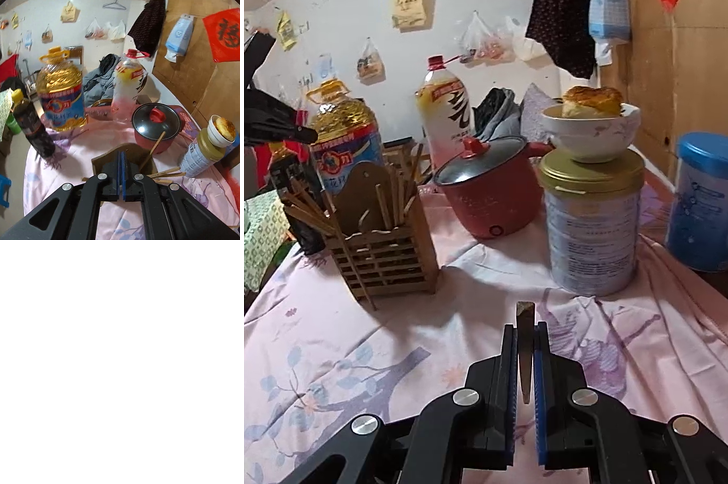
[INFO] depth at point (300, 224): 24.6 in.
[INFO] the wooden chopstick holder at (387, 252) z-depth: 17.7 in.
[INFO] distance from camera to point (271, 234): 65.8 in.
[INFO] distance between the wooden chopstick holder at (387, 252) and point (678, 185): 16.6 in.
[INFO] range the pink tablecloth at (326, 378) to point (413, 42): 101.4 in.
[INFO] point (412, 84) / point (310, 327) distance: 95.9 in.
[INFO] lens-to-pink tablecloth at (326, 378) distance: 14.7 in.
[INFO] point (413, 351) compared to point (310, 327), nearer: Point (413, 351).
